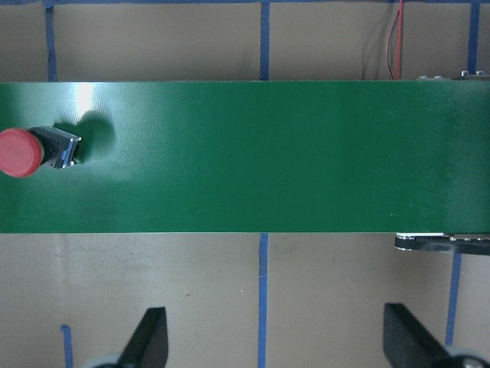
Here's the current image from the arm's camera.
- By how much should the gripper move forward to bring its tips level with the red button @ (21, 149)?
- 14 cm from the fingertips.
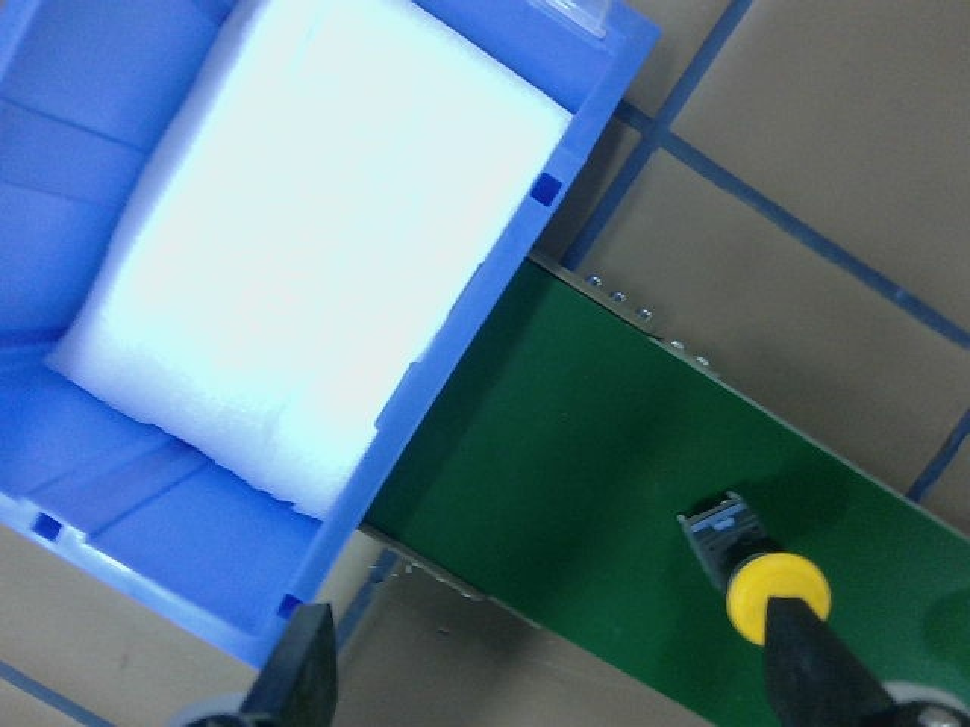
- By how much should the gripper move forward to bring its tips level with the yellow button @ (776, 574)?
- 12 cm from the fingertips.
